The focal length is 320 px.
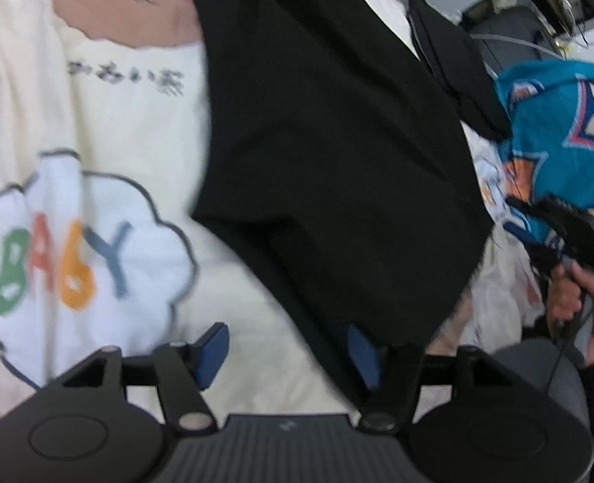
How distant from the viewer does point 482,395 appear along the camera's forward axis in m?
0.06

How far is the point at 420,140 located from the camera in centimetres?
32.2

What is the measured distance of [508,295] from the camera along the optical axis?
15.69 inches

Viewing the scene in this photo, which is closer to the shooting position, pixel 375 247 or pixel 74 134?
pixel 74 134

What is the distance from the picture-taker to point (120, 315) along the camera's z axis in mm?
142

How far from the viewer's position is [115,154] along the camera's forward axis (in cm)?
17.3

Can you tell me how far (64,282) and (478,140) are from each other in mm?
602

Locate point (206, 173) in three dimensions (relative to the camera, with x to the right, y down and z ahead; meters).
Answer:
(-0.060, -0.045, 0.197)

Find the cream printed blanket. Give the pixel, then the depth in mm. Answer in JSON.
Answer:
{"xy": [131, 126], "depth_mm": 181}

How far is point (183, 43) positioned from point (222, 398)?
27.3 cm

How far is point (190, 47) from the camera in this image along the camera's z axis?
216 millimetres

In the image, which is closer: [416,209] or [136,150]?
[136,150]

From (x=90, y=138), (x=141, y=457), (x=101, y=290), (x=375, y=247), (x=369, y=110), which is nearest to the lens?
(x=141, y=457)

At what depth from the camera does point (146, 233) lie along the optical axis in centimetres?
17.4

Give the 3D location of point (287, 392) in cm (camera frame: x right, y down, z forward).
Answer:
(-0.6, 10.1, 19.2)

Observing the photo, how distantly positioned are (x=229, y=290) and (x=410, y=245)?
169 millimetres

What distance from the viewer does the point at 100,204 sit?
0.532 ft

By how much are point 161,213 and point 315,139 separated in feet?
0.40
